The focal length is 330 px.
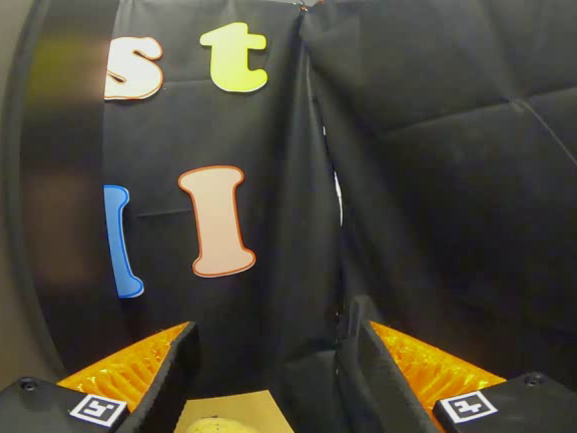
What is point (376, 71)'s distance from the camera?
577mm

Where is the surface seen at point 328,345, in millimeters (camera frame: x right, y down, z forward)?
(110, 404, 822)

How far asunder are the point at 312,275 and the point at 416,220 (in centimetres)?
35.0

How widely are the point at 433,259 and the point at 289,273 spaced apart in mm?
400

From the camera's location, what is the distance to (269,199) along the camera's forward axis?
0.833m

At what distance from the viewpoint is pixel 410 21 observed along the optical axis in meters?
0.460

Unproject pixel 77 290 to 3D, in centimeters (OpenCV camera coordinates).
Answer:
(-24.7, 10.5, 31.4)

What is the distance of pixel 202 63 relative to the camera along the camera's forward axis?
2.503 feet

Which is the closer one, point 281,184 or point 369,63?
point 369,63

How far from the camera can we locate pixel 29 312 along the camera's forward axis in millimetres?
201

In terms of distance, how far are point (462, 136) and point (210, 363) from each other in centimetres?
83.7

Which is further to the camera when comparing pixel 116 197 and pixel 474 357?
pixel 116 197

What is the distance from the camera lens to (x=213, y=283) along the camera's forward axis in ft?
2.568

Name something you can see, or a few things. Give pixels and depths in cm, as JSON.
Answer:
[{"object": "black cloth wall", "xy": [516, 154], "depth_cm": 34.7}]

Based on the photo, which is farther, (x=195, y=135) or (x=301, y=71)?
(x=301, y=71)

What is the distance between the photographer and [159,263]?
0.732 meters

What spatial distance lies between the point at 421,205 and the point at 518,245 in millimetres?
210

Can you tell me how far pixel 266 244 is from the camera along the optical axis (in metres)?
0.832
